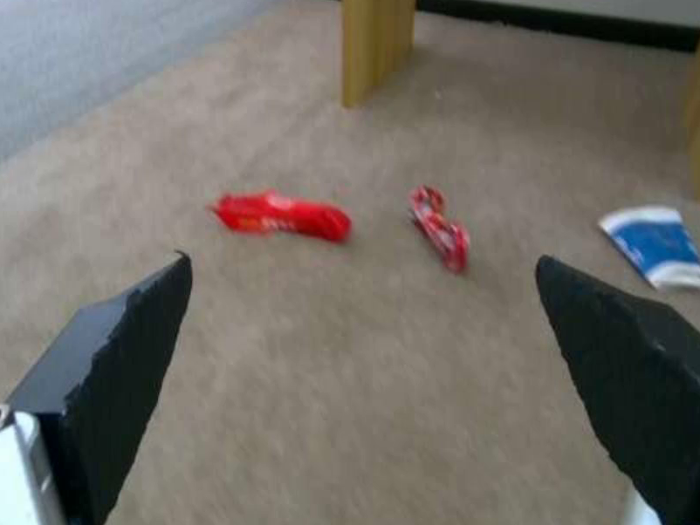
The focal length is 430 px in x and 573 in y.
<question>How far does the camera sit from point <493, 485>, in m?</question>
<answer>0.418 m</answer>
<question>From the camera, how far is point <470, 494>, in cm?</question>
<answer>41.2 cm</answer>
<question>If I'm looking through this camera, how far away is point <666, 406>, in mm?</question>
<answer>83 mm</answer>
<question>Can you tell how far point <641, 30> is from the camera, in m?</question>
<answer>1.171 m</answer>
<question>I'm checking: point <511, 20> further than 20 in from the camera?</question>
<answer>Yes</answer>
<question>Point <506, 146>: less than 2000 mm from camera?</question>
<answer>Yes</answer>
